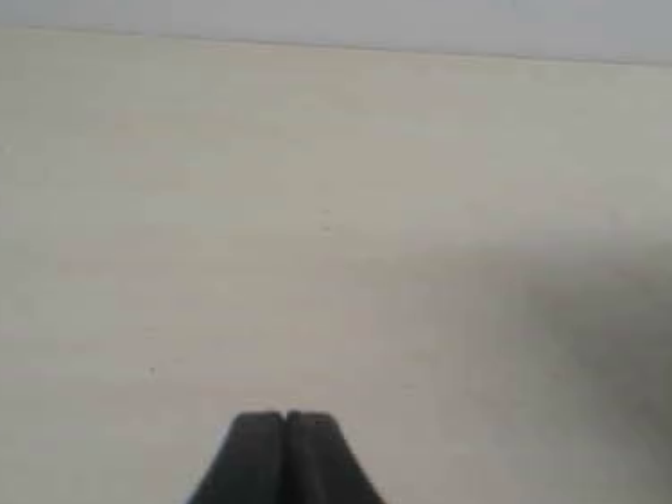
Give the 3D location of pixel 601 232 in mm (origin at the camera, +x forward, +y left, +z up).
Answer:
(503, -147, 11)

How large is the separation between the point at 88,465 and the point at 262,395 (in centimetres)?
7.7

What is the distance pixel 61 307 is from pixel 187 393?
0.079 m

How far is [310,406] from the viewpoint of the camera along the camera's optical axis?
367 millimetres

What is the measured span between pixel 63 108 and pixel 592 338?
13.47 inches

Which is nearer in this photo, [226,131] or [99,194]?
[99,194]

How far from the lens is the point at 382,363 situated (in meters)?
0.393

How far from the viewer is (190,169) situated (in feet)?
1.658

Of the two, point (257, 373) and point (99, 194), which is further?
point (99, 194)

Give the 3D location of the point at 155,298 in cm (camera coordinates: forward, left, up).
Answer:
(40.9, 8.5, -2.2)

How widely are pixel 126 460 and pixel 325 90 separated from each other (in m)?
0.346

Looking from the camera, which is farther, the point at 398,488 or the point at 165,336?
the point at 165,336

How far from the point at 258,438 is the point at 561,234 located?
415mm

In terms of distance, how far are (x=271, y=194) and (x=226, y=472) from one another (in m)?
0.403

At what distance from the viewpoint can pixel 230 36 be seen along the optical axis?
66.2 centimetres

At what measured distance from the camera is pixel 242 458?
100 millimetres

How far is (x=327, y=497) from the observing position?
9.2 cm

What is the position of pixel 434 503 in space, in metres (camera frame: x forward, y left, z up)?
(0.335, -0.037, -0.094)

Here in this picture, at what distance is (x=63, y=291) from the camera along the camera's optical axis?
405 mm

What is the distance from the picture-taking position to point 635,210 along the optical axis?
0.528m

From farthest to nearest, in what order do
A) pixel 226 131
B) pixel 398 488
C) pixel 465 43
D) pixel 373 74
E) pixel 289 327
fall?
pixel 465 43 > pixel 373 74 > pixel 226 131 > pixel 289 327 > pixel 398 488

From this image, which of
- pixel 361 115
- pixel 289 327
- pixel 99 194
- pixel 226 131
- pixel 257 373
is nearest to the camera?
pixel 257 373

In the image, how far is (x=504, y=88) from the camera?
0.644 meters
